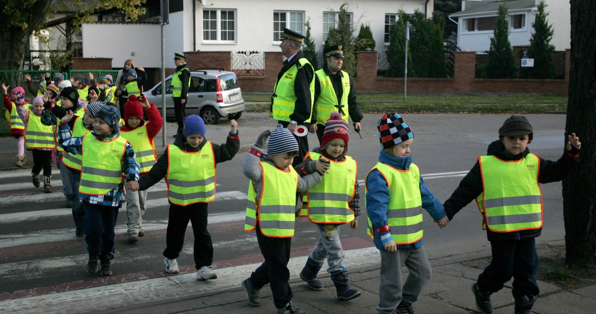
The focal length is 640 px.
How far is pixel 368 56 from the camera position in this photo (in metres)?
33.7

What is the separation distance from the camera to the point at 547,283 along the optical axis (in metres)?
5.70

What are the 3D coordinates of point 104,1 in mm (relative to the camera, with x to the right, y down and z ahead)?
(-5539, -4470, 18469)

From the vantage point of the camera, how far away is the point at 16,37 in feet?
57.5

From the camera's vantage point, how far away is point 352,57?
106ft

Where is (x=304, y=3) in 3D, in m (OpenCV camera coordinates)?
(0.35, -8.56, 36.00)

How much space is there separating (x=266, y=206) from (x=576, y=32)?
10.7 feet

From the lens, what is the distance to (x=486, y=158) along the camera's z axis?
16.2 feet

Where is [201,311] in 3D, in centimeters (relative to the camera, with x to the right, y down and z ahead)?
(-77, 124, 516)

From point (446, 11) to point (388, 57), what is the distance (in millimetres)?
26316

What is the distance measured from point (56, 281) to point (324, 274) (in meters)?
2.58

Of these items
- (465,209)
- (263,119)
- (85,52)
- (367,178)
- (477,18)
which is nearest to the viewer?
(367,178)

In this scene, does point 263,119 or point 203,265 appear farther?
point 263,119

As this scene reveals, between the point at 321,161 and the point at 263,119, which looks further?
the point at 263,119

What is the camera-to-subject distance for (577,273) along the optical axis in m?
5.87

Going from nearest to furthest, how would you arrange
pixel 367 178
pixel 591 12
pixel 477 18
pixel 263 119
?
pixel 367 178, pixel 591 12, pixel 263 119, pixel 477 18

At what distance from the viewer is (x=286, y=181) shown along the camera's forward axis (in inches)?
197

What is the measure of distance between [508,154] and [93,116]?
420cm

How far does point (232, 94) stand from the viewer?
804 inches

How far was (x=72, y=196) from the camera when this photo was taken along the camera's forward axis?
25.9 ft

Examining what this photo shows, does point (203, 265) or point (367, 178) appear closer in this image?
point (367, 178)

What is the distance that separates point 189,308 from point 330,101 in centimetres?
409

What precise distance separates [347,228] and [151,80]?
27950 millimetres
